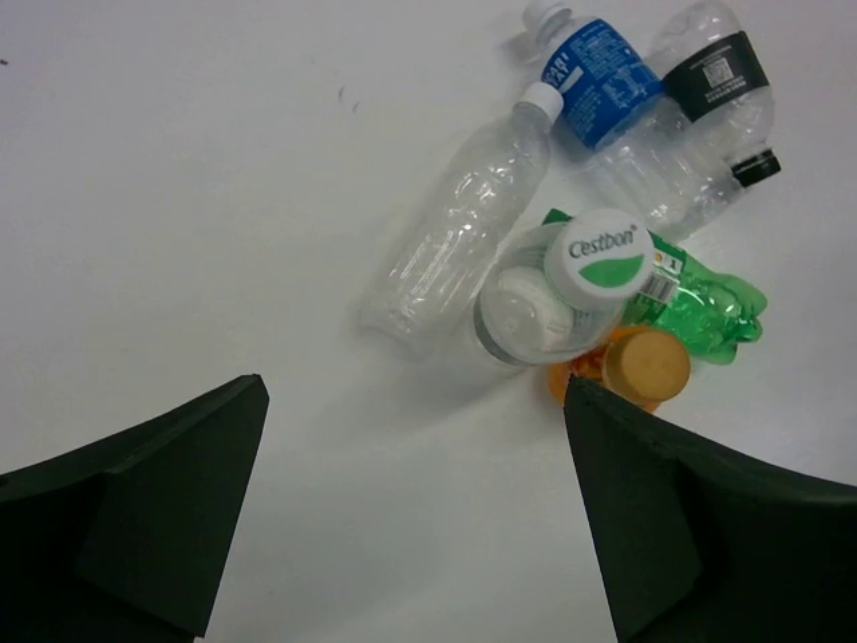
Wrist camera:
Input: If the image were mirrored left to right before planning, on which side, left or right, would the green bottle located at <710, 308> appear?
Output: Left.
Input: Someone sees this photo reflected in a mirror. Which half, right or left, should they look at to find the green-and-white cap located at <599, 260>?
Output: Left.
